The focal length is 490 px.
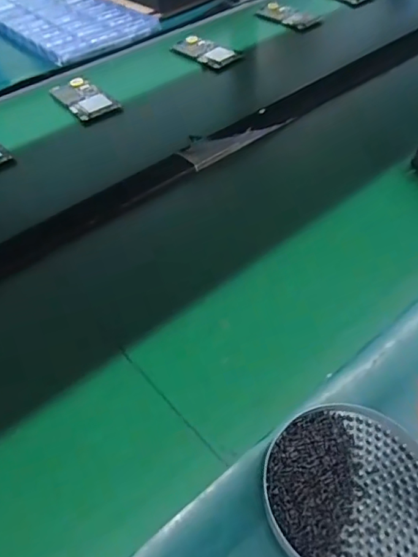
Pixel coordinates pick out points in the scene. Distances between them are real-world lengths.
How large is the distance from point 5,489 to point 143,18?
80.4cm

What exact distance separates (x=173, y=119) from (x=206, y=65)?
0.492ft

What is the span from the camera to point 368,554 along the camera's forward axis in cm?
30.5

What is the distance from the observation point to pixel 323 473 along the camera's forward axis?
32.9 centimetres

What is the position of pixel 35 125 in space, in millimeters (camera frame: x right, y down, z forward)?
(-242, -213, 676)

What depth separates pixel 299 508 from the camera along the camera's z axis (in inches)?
12.34

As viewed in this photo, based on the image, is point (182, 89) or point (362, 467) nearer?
point (362, 467)

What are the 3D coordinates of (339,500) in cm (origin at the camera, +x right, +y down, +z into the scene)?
(8.6, 14.6, 32.1)

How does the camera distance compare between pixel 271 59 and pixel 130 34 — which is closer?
pixel 130 34

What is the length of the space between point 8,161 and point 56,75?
0.722 ft

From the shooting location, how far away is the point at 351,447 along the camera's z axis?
13.65 inches

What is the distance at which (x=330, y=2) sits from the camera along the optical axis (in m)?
0.986

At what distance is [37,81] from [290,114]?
397 millimetres

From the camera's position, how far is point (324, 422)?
0.355 meters

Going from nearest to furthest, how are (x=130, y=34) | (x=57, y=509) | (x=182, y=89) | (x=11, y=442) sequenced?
(x=57, y=509) → (x=11, y=442) → (x=130, y=34) → (x=182, y=89)

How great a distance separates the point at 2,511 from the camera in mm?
355

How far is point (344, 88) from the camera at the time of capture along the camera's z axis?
734 mm

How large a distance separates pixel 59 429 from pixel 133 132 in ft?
1.810

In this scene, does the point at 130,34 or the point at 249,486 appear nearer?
the point at 249,486

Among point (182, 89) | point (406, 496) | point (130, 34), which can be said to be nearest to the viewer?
point (406, 496)

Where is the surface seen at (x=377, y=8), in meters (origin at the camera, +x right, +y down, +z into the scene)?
(0.441, -0.709, 1.283)

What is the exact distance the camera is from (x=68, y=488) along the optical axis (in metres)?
0.370

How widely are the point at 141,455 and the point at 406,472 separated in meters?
0.194
